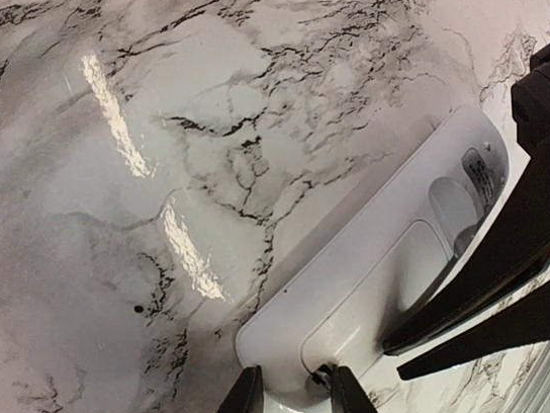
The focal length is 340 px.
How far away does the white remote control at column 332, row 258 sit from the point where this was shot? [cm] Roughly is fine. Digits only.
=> 10
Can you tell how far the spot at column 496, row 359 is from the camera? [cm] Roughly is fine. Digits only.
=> 16
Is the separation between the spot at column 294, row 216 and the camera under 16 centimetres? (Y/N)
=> Y
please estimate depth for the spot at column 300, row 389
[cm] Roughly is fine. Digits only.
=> 9
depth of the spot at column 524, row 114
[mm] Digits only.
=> 80
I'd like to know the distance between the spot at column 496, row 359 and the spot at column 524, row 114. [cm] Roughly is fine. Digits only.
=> 16
